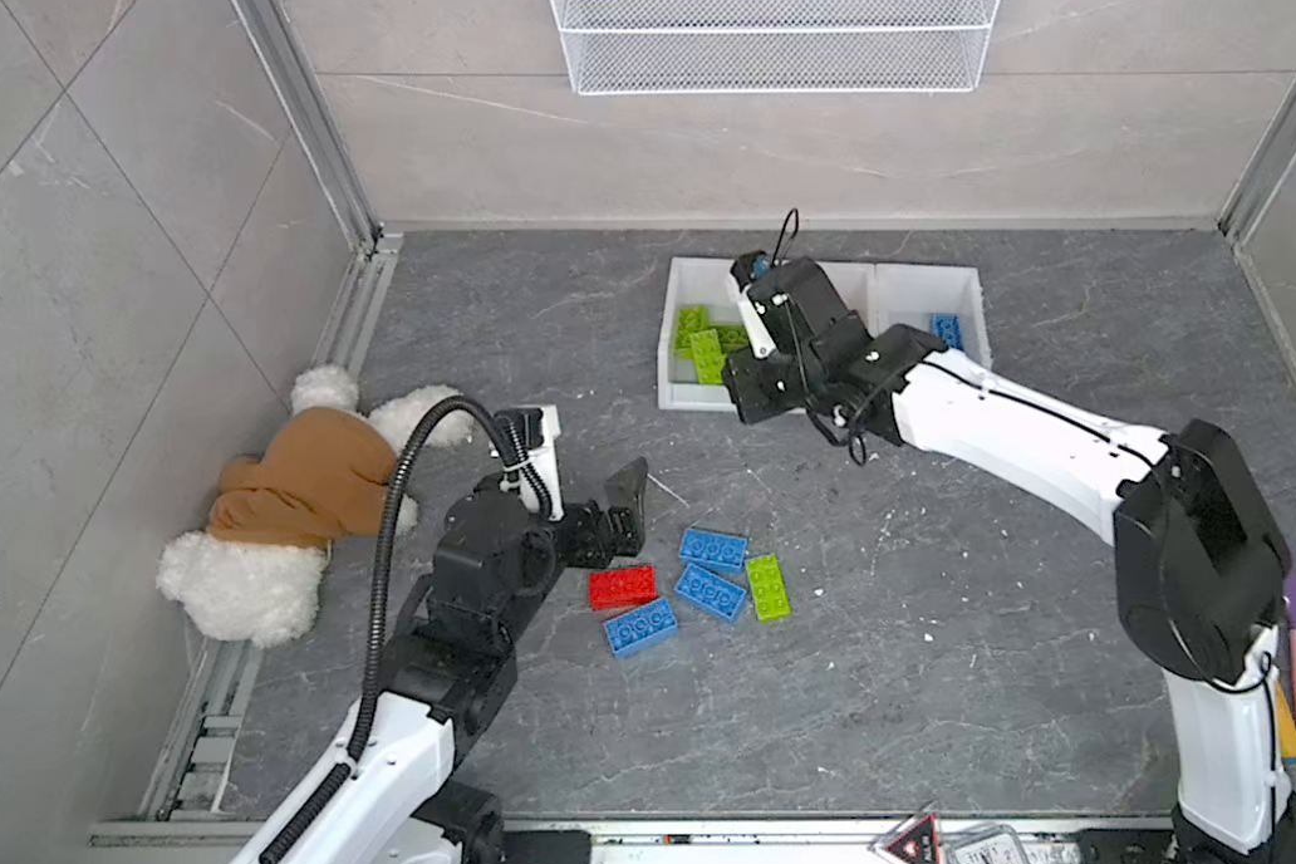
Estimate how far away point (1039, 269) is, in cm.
119.3
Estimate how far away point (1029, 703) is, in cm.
84.8
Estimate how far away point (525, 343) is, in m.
1.11
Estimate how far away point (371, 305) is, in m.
1.18
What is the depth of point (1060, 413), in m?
0.58
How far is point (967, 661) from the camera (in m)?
0.87
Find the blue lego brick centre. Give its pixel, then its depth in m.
(702, 589), 0.892 m
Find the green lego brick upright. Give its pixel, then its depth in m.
(770, 590), 0.904 m
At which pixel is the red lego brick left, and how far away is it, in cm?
(609, 588), 89.3 cm
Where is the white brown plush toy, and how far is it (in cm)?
(310, 492), 88.7 cm
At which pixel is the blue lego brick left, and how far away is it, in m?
(628, 634), 0.872 m
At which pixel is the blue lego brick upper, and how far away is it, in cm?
(729, 553), 91.8 cm
